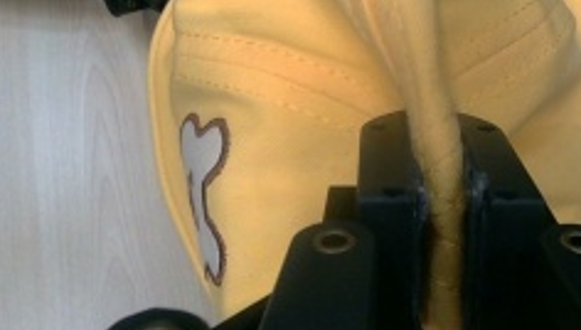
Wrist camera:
Prompt: How much distance separates the camera from pixel (11, 188)? Use centimetres. Tell me briefly.
Response: Looking through the camera, pixel (11, 188) is about 41.8 centimetres away.

Prompt: i need the depth for pixel (542, 306)
Use centimetres. Tell me briefly.
Response: The depth of pixel (542, 306) is 7.0 centimetres.

Prompt: Tell me how far it is between the yellow cloth at (441, 210) and pixel (289, 171). Use centimetres. Tell me briefly.
Response: The actual distance between the yellow cloth at (441, 210) and pixel (289, 171) is close to 5.0 centimetres.

